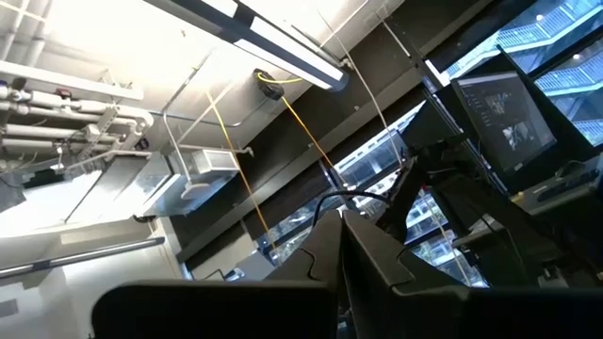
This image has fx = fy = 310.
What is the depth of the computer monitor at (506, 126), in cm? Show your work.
True size ≈ 36.3 cm
Edge pixels: (478, 76), (527, 162)
Size in pixels = √((527 - 478)² + (162 - 76)²) = 99 px
Depth = focal length × true size / size in pixels = 310 × 36.3 / 99 = 113.7 cm
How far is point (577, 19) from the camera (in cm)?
275.6
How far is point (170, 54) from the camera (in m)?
2.576
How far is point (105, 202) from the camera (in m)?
3.757
